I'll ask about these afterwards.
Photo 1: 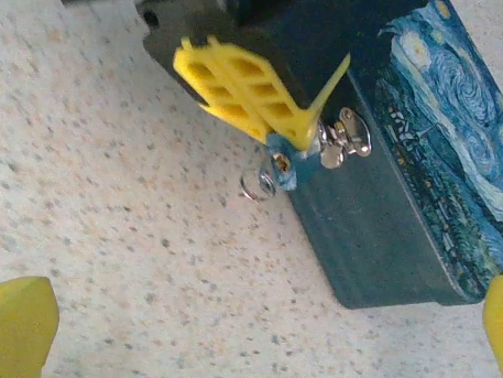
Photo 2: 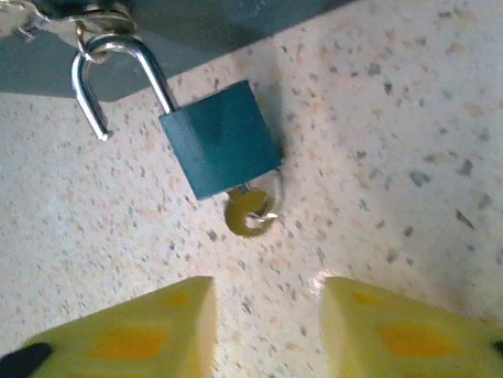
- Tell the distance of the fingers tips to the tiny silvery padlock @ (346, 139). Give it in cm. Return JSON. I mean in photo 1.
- {"value_cm": 11.3}
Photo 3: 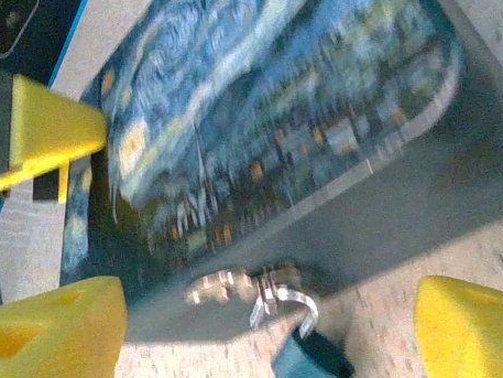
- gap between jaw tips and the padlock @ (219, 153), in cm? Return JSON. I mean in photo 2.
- {"value_cm": 3.7}
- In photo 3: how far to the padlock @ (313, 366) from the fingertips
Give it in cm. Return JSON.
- {"value_cm": 6.3}
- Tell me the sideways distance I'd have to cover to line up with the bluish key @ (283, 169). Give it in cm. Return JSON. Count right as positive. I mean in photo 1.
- {"right_cm": 0.6}
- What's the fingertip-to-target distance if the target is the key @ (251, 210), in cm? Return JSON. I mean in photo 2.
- {"value_cm": 3.1}
